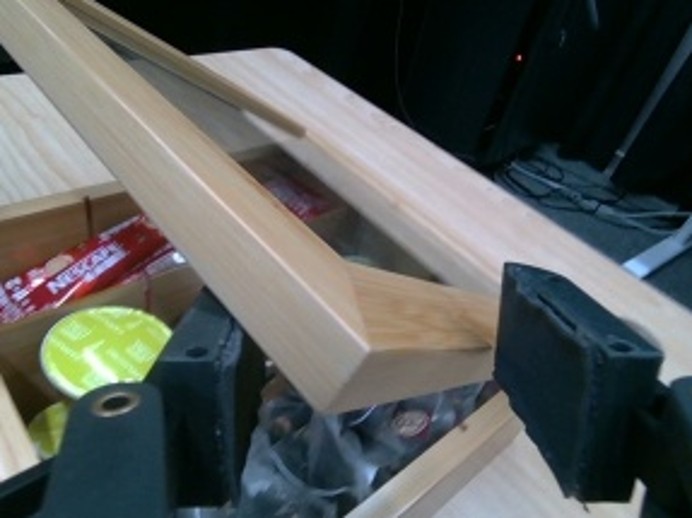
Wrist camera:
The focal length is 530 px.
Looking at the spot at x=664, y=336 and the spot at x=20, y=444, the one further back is the spot at x=664, y=336.
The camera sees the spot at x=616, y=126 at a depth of 2055 millimeters.
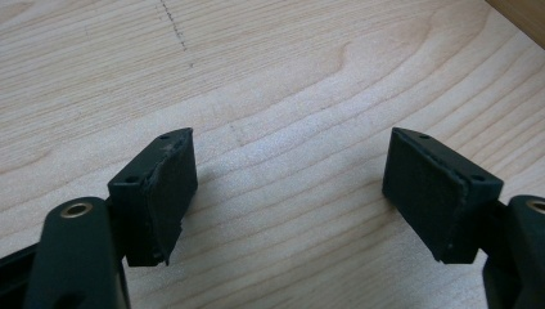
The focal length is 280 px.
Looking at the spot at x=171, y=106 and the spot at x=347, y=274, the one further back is the spot at x=171, y=106.
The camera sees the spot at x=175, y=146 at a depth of 78 millimeters.
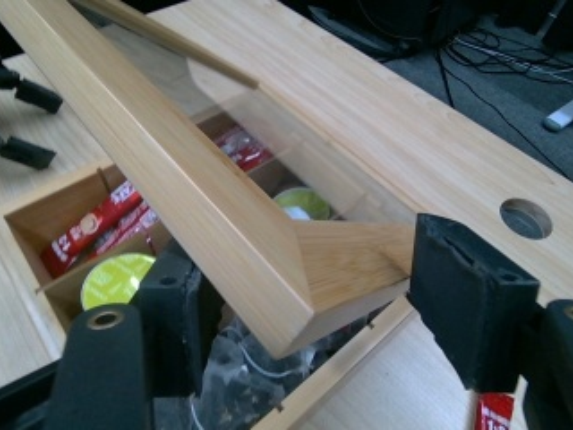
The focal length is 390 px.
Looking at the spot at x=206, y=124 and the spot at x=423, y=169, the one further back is the spot at x=423, y=169.
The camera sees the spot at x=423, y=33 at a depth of 1592 millimeters.
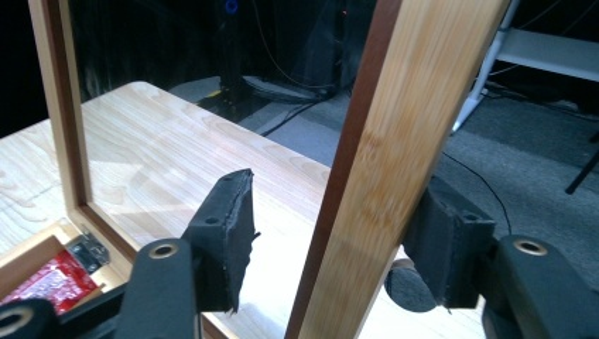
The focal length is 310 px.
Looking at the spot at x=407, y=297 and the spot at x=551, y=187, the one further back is the spot at x=551, y=187.
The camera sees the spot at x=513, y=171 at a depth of 1289 millimeters.
